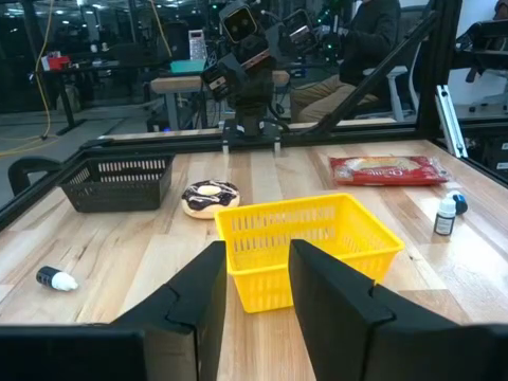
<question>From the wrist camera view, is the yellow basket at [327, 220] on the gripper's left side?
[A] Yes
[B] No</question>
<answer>[B] No</answer>
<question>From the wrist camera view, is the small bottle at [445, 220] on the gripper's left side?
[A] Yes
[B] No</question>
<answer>[B] No</answer>
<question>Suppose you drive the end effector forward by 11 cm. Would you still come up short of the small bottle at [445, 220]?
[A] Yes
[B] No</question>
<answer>[A] Yes</answer>
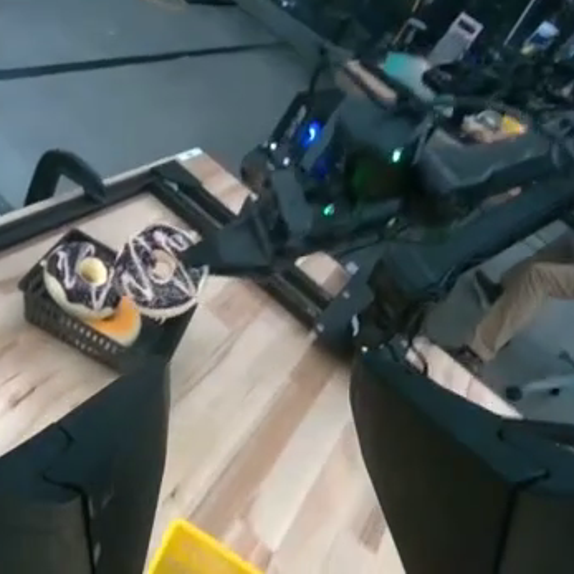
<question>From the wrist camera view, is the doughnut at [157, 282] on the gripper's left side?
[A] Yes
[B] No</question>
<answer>[A] Yes</answer>
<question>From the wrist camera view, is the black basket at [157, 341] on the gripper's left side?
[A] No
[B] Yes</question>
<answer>[B] Yes</answer>
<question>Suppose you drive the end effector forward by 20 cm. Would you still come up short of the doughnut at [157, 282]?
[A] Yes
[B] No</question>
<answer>[A] Yes</answer>
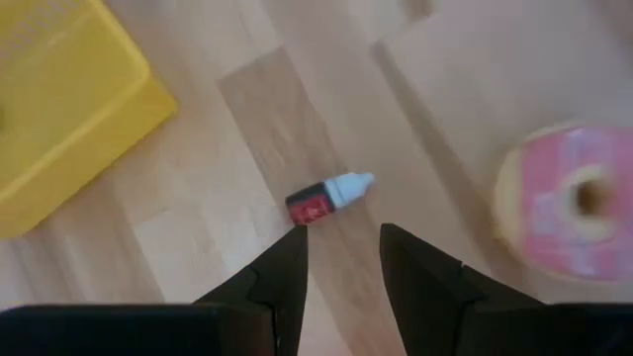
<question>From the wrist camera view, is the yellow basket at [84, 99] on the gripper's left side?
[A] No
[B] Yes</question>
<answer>[B] Yes</answer>
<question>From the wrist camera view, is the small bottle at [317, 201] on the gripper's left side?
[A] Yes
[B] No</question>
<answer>[A] Yes</answer>
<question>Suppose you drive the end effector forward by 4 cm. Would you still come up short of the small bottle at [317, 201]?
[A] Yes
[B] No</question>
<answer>[A] Yes</answer>
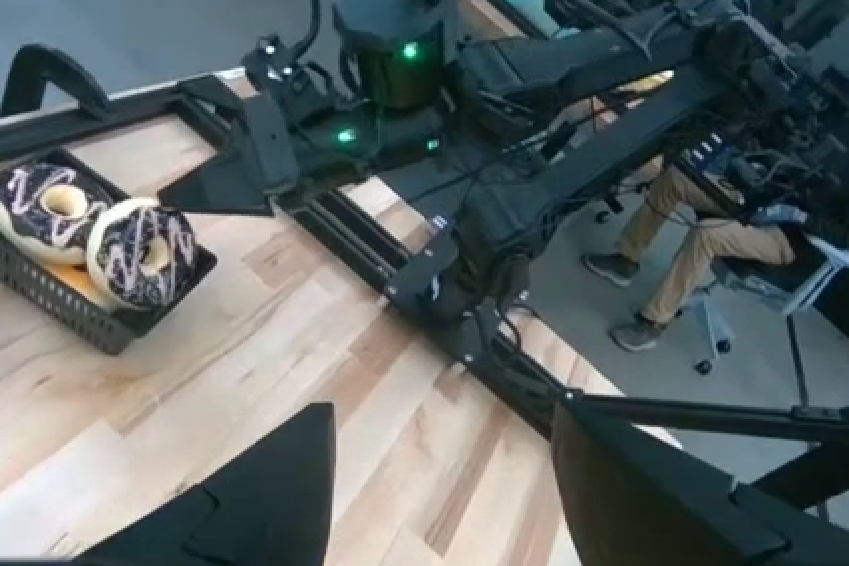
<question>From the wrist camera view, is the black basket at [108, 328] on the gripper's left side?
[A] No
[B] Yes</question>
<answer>[B] Yes</answer>
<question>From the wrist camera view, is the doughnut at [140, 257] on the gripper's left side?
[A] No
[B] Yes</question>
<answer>[B] Yes</answer>
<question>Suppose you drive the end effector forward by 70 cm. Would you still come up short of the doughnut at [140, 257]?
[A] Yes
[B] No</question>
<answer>[B] No</answer>
